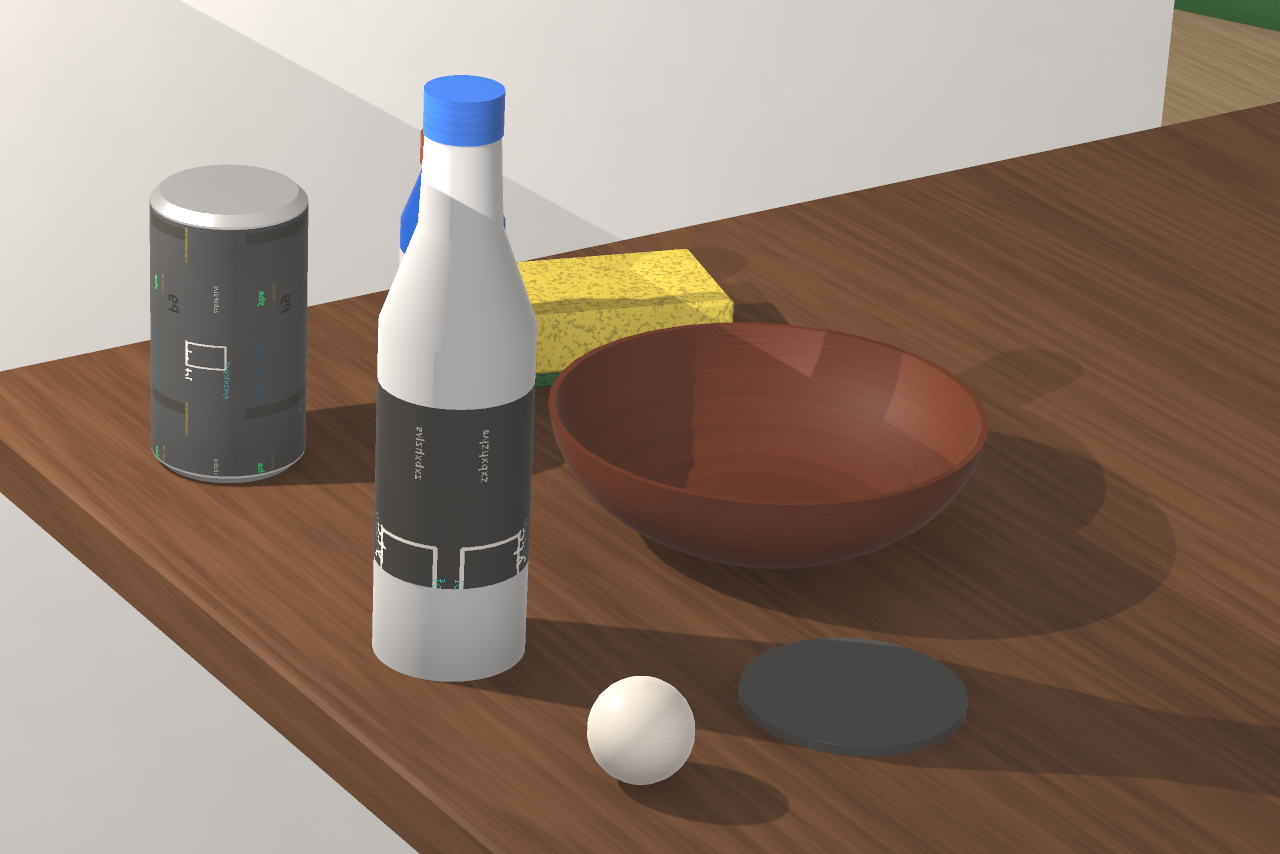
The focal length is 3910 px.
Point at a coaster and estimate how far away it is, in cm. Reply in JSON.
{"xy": [853, 696], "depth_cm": 150.2}
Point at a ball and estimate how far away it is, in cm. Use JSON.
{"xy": [641, 730], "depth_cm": 141.8}
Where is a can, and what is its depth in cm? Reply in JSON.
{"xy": [228, 322], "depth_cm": 162.2}
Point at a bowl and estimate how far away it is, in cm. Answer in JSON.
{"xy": [766, 440], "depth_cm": 169.5}
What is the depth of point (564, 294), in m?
1.772
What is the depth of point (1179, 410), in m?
1.772
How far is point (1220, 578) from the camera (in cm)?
161.8
